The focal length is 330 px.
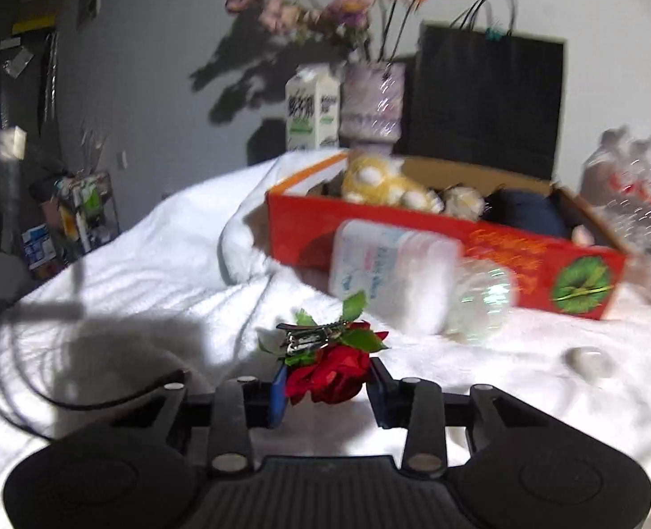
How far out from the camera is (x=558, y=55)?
1.057 ft

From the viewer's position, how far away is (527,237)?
21.1cm

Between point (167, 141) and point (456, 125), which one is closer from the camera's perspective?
point (456, 125)

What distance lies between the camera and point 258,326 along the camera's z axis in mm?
211

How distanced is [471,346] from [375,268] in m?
0.082

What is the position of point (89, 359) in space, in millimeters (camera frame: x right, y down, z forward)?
(-163, 62, 179)

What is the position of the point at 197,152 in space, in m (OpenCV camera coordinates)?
(-0.416, -0.369, 0.985)

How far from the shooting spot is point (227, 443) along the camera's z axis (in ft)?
0.197

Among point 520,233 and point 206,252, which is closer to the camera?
point 520,233

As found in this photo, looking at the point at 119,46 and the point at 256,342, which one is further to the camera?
the point at 119,46

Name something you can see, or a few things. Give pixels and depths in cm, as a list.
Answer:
- black paper bag [489, 103]: 42.7 cm
- milk carton [312, 112]: 52.9 cm
- red cardboard box [417, 218]: 24.0 cm
- white cloth [158, 287]: 27.0 cm
- fuzzy yellow plush [373, 184]: 32.2 cm
- dark pouch [529, 213]: 31.2 cm

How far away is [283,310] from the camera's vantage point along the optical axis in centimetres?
22.1

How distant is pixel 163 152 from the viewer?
1087 mm

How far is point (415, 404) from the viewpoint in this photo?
7.8 centimetres

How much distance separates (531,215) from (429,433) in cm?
33.1

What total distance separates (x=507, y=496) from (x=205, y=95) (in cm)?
107.5

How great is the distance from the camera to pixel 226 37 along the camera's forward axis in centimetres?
74.5

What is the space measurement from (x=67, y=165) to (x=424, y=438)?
2661 mm
